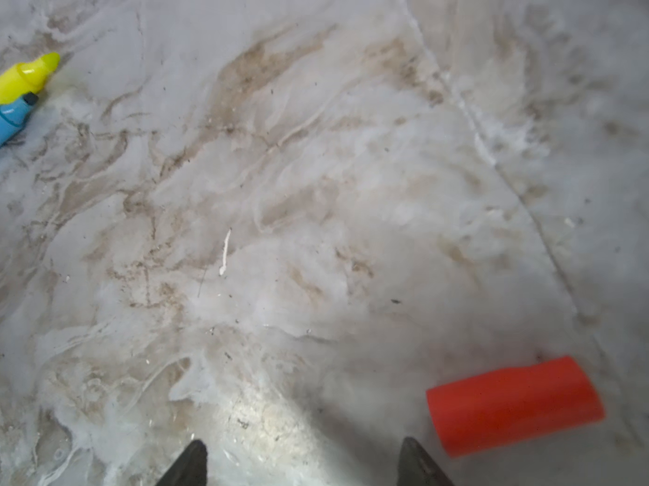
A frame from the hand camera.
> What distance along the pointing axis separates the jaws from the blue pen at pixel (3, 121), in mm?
152
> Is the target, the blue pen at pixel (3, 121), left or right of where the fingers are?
left
